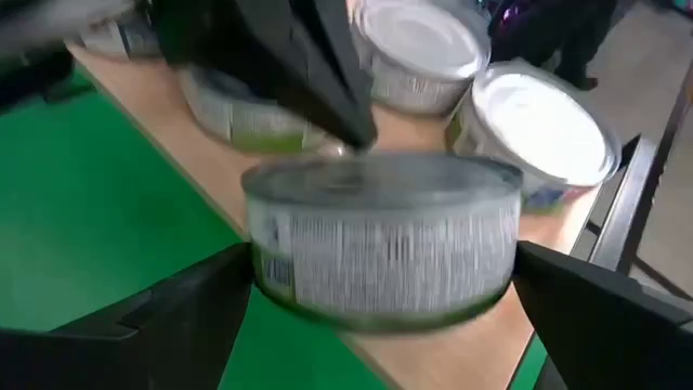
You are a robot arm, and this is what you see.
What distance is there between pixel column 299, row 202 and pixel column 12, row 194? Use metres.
The distance is about 0.318 m.

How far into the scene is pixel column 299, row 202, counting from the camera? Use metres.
Its depth is about 0.085 m.

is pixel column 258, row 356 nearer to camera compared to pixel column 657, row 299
No.

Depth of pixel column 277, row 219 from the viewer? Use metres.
Close to 0.086 m.

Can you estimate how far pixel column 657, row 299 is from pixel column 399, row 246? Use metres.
About 0.051 m.

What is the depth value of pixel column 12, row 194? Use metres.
It's roughly 0.273 m from the lens.

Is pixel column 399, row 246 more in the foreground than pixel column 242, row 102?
Yes.

